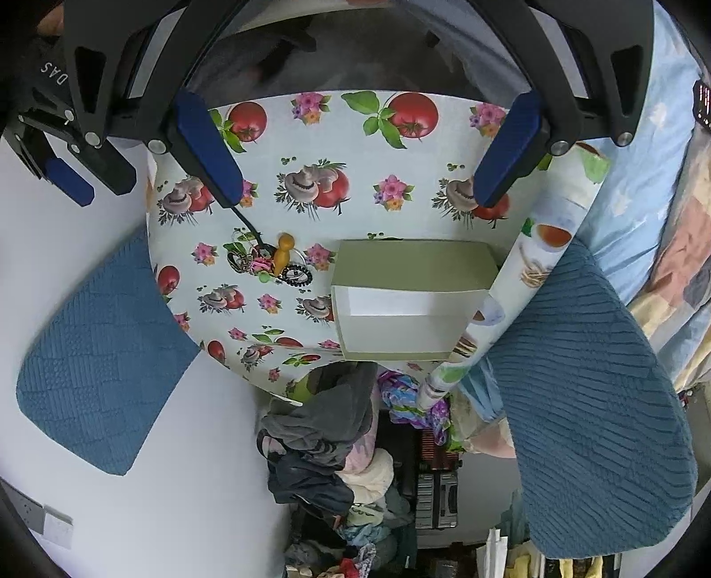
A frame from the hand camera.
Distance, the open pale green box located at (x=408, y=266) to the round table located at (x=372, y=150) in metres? Approximately 0.170 m.
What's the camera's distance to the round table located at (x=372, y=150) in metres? Approximately 0.345 m.
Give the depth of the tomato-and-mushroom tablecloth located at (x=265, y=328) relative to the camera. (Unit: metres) Approximately 0.611 m.
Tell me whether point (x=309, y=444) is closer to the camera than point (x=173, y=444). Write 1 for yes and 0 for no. 0
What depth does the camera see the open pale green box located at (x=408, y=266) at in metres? Approximately 0.379 m.
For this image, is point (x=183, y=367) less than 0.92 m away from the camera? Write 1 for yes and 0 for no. 1
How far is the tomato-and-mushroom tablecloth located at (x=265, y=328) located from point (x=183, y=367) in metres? Approximately 0.251 m.
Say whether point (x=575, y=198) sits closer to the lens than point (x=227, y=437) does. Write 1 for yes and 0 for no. 1
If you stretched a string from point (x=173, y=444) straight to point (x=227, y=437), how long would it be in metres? Approximately 0.294 m.
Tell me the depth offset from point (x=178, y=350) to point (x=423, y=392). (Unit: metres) Approximately 0.163 m.
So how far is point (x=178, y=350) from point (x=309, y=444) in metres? Approximately 0.543 m.
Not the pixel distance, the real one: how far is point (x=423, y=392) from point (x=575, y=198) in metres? Approximately 0.653 m.
